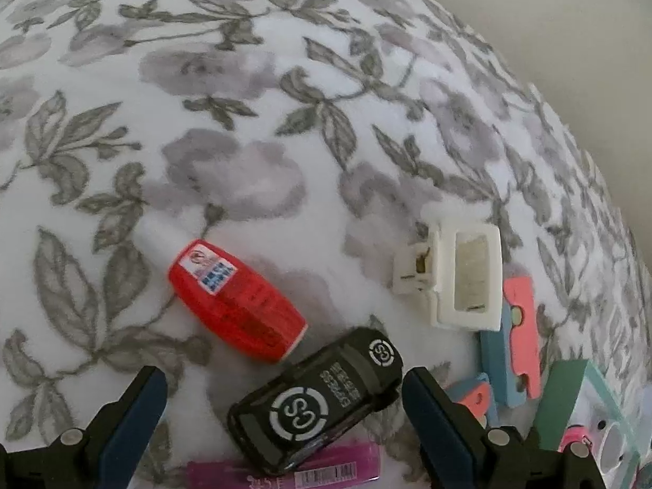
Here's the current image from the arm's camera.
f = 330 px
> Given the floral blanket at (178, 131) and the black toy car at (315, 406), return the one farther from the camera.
I'd go with the floral blanket.
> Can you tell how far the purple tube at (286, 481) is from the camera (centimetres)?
About 11.1 centimetres from the camera.
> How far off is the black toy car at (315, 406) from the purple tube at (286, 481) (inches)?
Roughly 1.6 inches.
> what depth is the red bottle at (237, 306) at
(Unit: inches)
It's about 4.4 inches away.
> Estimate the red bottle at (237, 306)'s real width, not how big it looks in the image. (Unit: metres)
The red bottle at (237, 306): about 0.026 metres.
